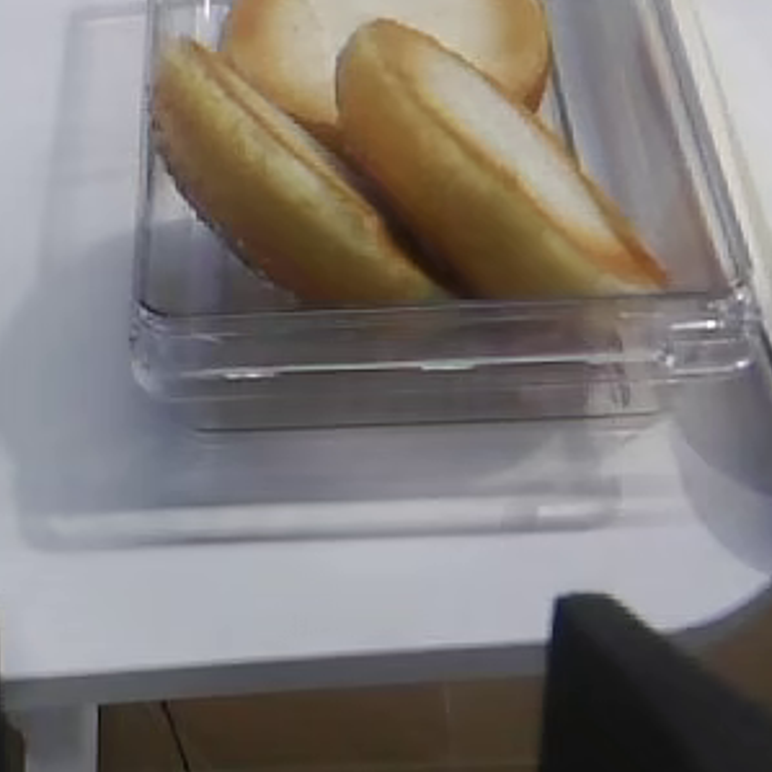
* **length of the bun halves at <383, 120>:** 8 cm
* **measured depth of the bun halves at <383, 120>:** 29 cm
